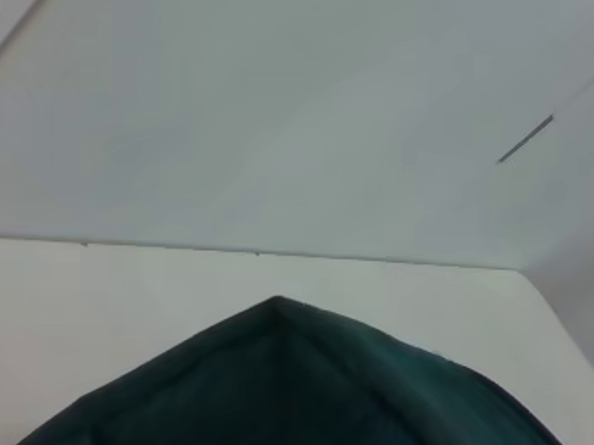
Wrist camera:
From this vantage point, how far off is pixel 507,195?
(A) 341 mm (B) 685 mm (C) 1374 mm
B
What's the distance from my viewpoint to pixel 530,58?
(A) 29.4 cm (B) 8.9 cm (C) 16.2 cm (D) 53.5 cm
D
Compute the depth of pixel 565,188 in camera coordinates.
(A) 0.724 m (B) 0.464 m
A
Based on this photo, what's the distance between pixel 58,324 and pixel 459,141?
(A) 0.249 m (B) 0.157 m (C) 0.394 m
A
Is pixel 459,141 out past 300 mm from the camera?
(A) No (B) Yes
B
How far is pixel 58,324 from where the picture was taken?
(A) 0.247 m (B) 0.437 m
B
